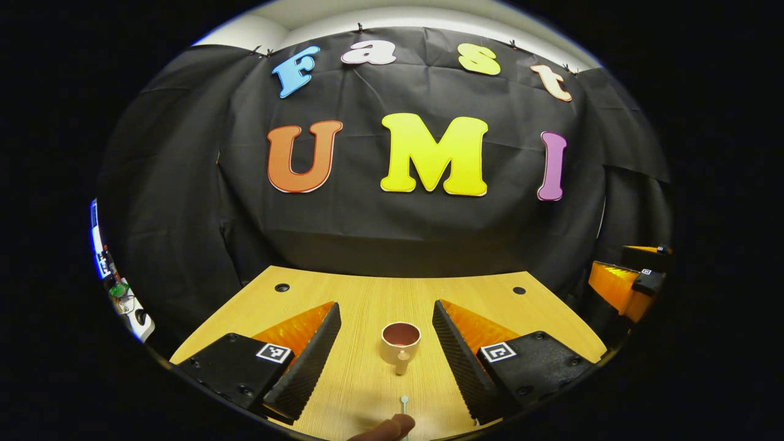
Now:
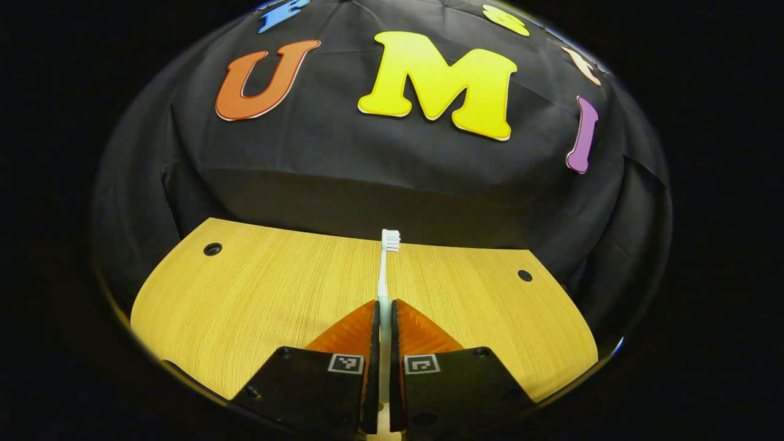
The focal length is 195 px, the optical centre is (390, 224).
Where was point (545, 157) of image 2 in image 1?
[517, 199]
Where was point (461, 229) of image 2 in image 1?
[463, 264]
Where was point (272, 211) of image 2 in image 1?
[325, 261]
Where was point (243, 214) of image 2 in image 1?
[300, 263]
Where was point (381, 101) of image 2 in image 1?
[396, 181]
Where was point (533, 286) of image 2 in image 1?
[526, 297]
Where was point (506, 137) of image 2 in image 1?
[484, 192]
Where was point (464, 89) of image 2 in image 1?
[449, 162]
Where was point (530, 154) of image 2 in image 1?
[506, 200]
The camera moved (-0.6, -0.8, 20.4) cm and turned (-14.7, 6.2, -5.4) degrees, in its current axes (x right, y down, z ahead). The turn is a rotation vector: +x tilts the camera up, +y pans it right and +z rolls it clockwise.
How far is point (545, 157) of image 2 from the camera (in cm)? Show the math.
Same point in image 1: (517, 199)
Lens distortion: too large to triangulate
Estimated depth: about 36.7 cm
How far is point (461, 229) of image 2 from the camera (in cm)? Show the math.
Same point in image 1: (463, 264)
Lens distortion: too large to triangulate
Estimated depth: about 47.1 cm
